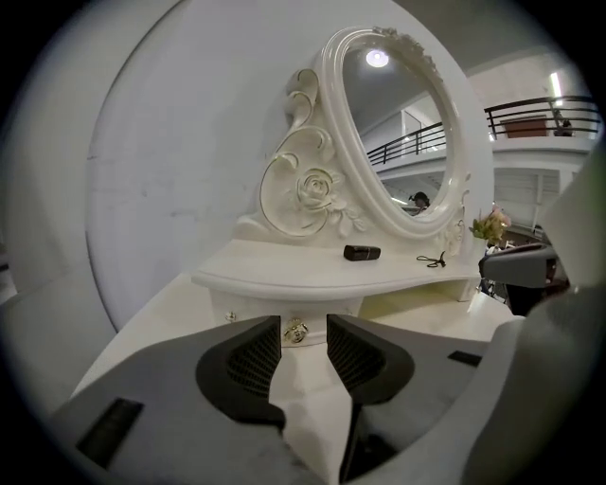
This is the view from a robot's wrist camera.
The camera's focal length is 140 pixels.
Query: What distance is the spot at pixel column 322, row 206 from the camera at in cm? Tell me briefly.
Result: About 22.0 centimetres.
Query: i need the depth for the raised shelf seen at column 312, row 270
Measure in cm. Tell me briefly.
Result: Depth: 15.3 centimetres.
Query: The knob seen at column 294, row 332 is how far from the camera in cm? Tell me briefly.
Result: 13.3 centimetres.
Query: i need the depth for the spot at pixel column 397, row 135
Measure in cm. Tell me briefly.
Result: 300.9 centimetres from the camera.
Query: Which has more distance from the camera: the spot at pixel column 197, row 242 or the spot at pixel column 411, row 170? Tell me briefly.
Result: My answer is the spot at pixel column 411, row 170.
